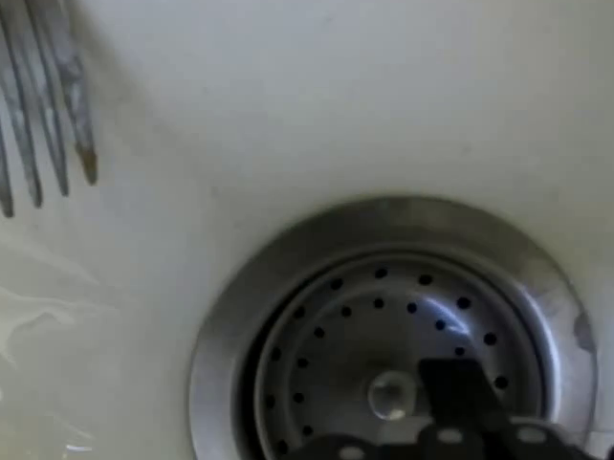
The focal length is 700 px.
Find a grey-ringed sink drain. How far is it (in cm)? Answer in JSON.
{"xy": [401, 280], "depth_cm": 18.3}
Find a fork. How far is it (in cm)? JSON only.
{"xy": [10, 24], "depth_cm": 14.4}
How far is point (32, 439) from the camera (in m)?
0.184
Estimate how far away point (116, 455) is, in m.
0.188
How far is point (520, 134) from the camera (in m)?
0.172
